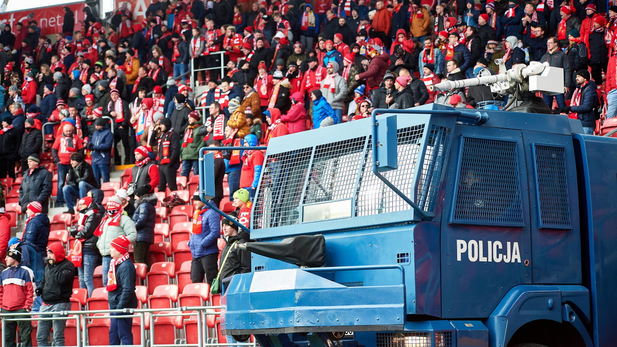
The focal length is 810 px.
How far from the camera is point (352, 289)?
6344 millimetres

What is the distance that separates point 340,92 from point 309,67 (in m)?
1.24

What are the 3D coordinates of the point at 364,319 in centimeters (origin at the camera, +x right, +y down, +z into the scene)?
(43, 112, 623)

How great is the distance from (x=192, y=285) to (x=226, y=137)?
180 inches

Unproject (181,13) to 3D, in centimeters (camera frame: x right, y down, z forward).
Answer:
(-406, -510, 2583)

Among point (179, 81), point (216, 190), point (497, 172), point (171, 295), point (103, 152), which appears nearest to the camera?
point (497, 172)

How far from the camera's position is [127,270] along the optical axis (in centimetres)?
1279

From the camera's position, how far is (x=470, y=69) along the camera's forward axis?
17.4m

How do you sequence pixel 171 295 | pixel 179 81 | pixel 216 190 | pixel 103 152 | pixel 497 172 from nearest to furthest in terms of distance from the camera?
pixel 497 172, pixel 171 295, pixel 216 190, pixel 103 152, pixel 179 81

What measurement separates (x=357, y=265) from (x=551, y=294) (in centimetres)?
168

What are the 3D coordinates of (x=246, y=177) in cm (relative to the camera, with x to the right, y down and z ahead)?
(-114, 8, 1495)

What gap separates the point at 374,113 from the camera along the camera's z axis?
645cm

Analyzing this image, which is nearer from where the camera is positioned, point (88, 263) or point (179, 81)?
point (88, 263)

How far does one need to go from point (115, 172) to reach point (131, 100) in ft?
9.08

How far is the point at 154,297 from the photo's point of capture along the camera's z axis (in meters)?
13.6

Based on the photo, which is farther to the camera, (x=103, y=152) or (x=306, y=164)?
(x=103, y=152)

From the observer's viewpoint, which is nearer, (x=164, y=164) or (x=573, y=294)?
(x=573, y=294)

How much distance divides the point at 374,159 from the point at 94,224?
1001 cm

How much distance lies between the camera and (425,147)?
679 cm

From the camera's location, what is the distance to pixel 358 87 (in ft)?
58.8

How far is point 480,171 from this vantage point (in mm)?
7016

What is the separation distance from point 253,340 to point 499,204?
396 centimetres

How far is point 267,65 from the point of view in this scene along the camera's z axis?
68.2ft
